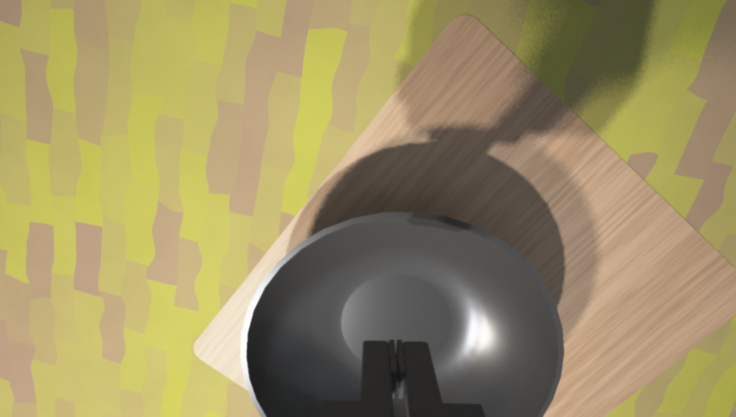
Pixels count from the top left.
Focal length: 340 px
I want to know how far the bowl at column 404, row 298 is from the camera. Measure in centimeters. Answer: Roughly 21.8 centimeters
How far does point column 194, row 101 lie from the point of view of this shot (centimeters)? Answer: Roughly 19.4 centimeters
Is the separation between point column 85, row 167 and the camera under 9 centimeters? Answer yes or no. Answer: No
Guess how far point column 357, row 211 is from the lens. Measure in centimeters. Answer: Roughly 20.8 centimeters
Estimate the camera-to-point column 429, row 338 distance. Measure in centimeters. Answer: Roughly 22.5 centimeters
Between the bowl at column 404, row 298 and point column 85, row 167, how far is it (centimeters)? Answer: Roughly 21.4 centimeters
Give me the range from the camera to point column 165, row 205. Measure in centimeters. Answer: Roughly 21.0 centimeters
